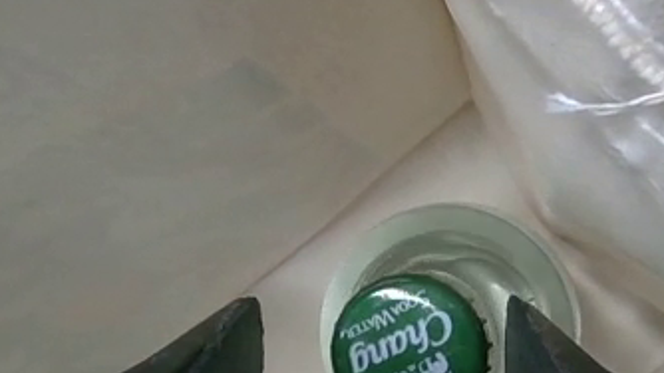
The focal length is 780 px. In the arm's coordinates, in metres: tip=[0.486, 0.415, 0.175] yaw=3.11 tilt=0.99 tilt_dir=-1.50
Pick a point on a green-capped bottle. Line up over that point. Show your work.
Green-capped bottle: pixel (416, 300)
Where the gripper would land: (379, 318)
Error right in the picture ~ 0.012 m
Error up in the picture ~ 0.003 m
Picture right, in the arm's axes = (cos(yaw), sin(yaw)) = (cos(3.11), sin(3.11)) = (-1.000, 0.032)
Picture up, in the arm's axes = (-sin(yaw), cos(yaw)) = (-0.032, -1.000)
Move = error right * picture right + error up * picture up = 0.012 * (-1.000, 0.032) + 0.003 * (-0.032, -1.000) = (-0.012, -0.003) m
Target = tip + move = (0.486, 0.415) + (-0.012, -0.003) = (0.474, 0.412) m
Distance to move = sqrt((-0.012)**2 + (-0.003)**2) = 0.012 m
Lined up to begin with (within 0.02 m)? 0.012 < 0.02, so yes
